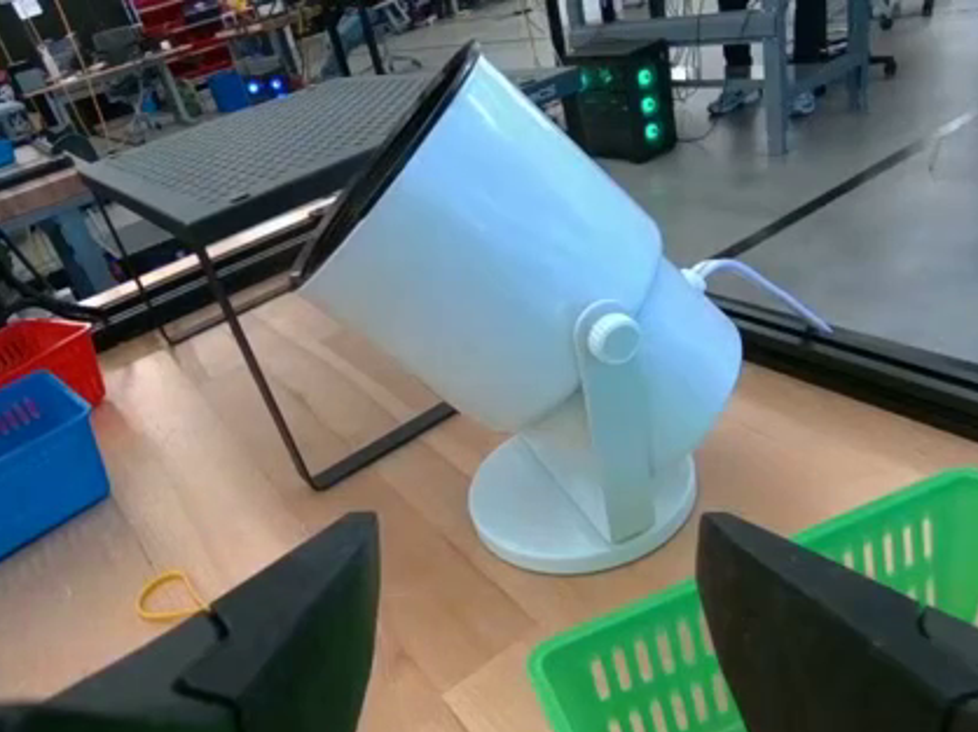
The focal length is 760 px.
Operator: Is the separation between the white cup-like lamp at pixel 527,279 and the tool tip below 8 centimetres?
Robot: nope
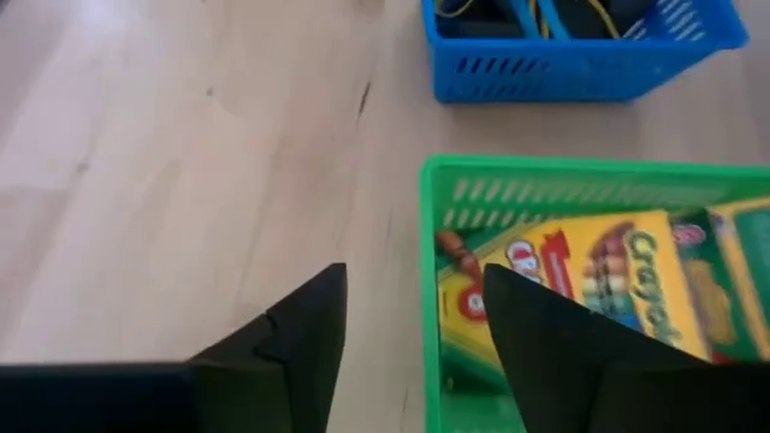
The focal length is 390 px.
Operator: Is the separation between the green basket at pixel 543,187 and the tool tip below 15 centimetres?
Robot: yep
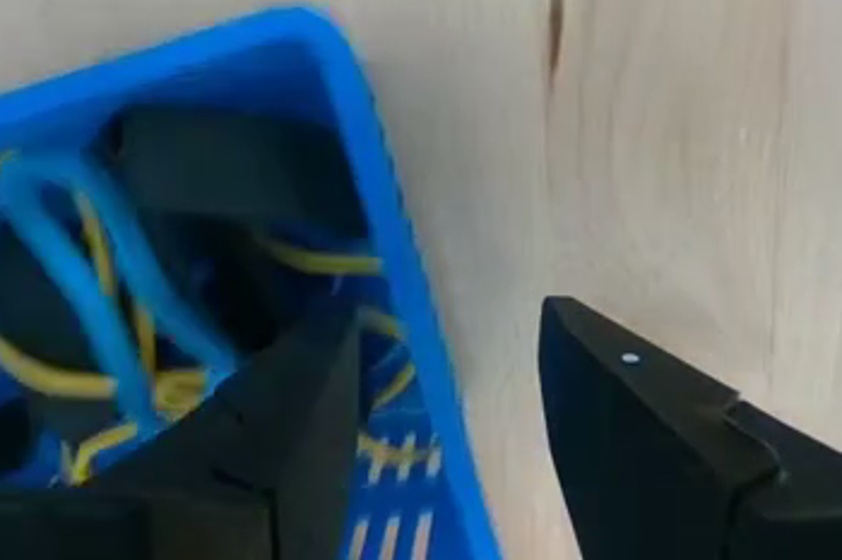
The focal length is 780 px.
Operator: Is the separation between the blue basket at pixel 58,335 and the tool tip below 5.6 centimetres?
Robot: nope
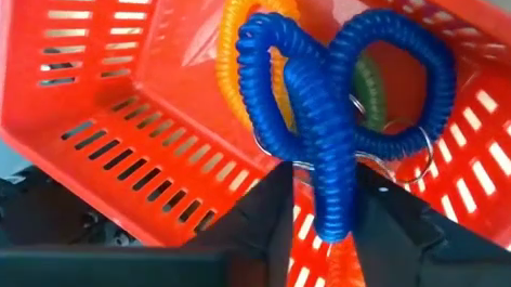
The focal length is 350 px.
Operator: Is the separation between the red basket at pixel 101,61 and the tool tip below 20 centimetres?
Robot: yep
